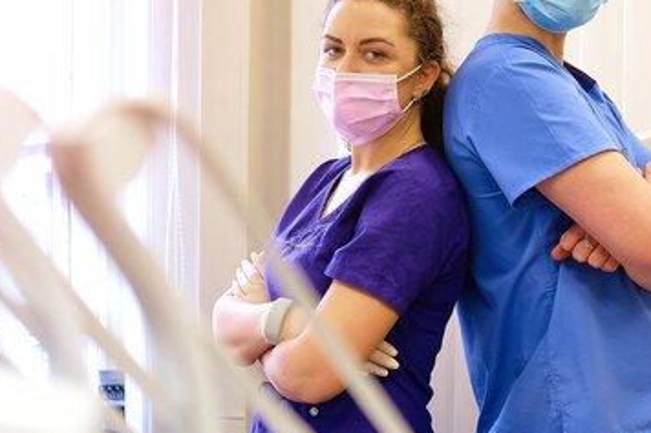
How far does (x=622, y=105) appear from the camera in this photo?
266 cm

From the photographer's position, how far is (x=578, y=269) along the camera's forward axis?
1502 mm

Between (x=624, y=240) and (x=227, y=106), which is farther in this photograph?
(x=227, y=106)

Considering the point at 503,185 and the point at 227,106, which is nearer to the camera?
the point at 503,185

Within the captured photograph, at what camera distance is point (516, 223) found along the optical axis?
154 cm

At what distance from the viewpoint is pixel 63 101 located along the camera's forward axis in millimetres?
2155

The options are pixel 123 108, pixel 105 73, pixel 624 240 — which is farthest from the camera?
pixel 105 73

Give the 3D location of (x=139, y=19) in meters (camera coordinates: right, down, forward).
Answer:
(-0.34, -0.36, 2.37)

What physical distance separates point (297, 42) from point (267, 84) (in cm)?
12

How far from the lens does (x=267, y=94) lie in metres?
2.67

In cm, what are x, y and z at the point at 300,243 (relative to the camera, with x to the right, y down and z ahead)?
(-3, 3, 161)

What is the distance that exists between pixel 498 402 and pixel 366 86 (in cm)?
42

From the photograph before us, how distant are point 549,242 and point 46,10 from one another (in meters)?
0.98

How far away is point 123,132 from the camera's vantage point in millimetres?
309

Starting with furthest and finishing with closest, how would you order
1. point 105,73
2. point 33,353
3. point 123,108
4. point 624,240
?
point 105,73 → point 33,353 → point 624,240 → point 123,108

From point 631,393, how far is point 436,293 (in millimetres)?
254

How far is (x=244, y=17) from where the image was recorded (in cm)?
255

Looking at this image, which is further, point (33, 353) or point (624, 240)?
point (33, 353)

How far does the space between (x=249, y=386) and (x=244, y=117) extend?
213 cm

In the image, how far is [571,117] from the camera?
148 centimetres

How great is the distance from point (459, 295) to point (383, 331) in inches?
6.8

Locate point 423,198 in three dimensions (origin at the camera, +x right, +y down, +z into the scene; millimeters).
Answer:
(114, -21, 1510)

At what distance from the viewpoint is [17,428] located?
0.26m
